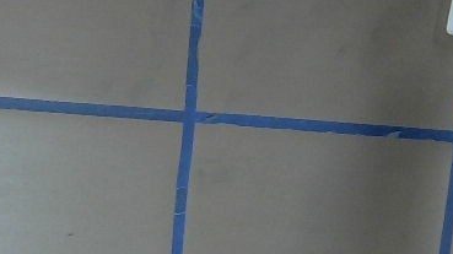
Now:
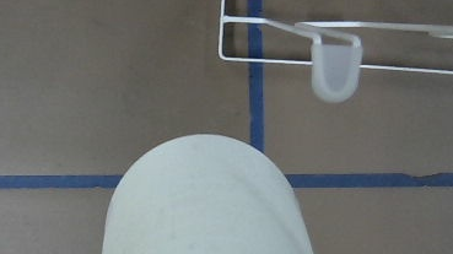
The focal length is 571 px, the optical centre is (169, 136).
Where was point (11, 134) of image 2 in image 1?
[264, 79]
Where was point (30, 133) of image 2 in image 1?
[280, 80]
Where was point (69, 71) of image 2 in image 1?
[322, 31]
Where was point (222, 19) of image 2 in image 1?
out of view
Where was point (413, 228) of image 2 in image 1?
out of view
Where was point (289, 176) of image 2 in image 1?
out of view
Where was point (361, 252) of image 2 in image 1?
out of view
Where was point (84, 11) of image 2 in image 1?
out of view
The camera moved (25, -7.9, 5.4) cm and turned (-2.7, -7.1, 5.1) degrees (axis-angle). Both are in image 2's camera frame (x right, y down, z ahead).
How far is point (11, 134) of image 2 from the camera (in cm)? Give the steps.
Same point in image 1: (264, 79)
Lens distortion: small
With the camera's turn undone = (264, 79) rotated by (2.7, 7.1, -5.1) degrees = (332, 38)
Disparity in x = 332 − 11 = 321 px
Pixels from centre = 332 − 169 = 163 px
Depth = (focal length × move right − pixels from centre × move ahead) / disparity = (571 × 25 − 163 × 5.4) / 321 = (14275 − 880.2) / 321 = 13394.8 / 321 = 41.7 cm
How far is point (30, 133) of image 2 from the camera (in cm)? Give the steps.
Same point in image 1: (280, 80)
Lens distortion: small
With the camera's turn undone = (280, 80) rotated by (2.7, 7.1, -5.1) degrees = (350, 37)
Disparity in x = 350 − 30 = 320 px
Pixels from centre = 350 − 169 = 181 px
Depth = (focal length × move right − pixels from centre × move ahead) / disparity = (571 × 25 − 181 × 5.4) / 320 = (14275 − 977.4) / 320 = 13297.6 / 320 = 41.6 cm
